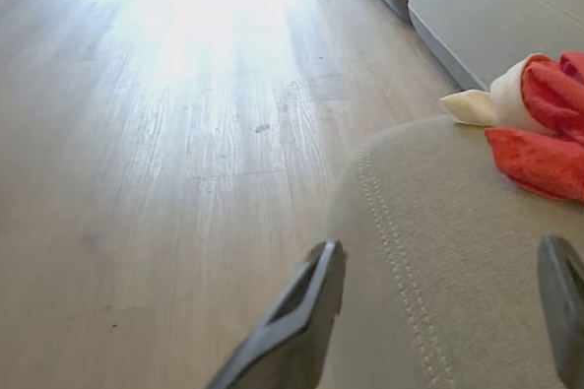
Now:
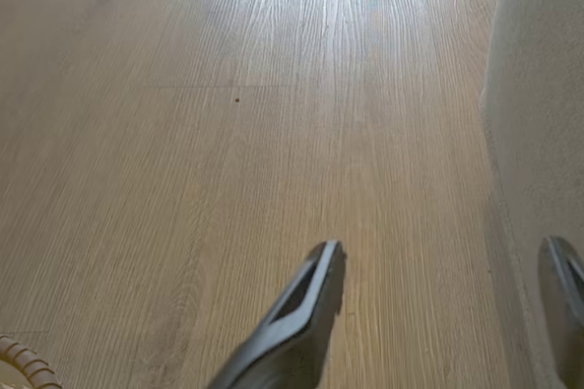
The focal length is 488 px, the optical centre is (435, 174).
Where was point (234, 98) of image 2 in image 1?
[112, 325]
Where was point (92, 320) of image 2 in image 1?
out of view
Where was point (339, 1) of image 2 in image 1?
[212, 212]
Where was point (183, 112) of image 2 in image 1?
[61, 346]
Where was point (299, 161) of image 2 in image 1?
[175, 380]
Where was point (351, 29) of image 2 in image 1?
[223, 239]
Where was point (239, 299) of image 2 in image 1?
out of view
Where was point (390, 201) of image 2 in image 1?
out of view
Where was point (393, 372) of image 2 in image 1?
out of view
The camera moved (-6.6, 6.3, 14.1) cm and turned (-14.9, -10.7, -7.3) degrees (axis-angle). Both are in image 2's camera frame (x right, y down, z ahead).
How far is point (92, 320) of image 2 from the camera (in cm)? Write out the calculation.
In image 1: out of view, so can't triangulate
Depth by eye: about 39.8 cm
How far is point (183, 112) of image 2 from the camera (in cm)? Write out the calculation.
In image 1: (61, 346)
Lens distortion: too large to triangulate
Depth by eye: about 55.5 cm
